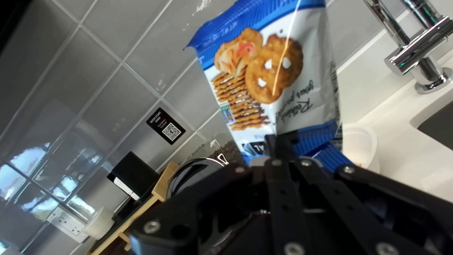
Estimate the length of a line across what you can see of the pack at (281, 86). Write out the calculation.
Actual size ≈ 7.4 cm
Endpoints: (214, 96), (336, 78)
Size in the image = √((336 − 214)² + (96 − 78)²) = 123 px
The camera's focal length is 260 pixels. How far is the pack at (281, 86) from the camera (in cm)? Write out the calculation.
Depth = focal length × actual size / size in the image = 260 × 7.4 / 123 = 15.6 cm
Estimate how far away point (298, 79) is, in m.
0.145
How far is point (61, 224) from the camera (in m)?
0.682
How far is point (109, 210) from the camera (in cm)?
60.6
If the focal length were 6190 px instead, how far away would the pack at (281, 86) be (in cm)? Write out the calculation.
Depth = focal length × actual size / size in the image = 6190 × 7.4 / 123 = 372.4 cm
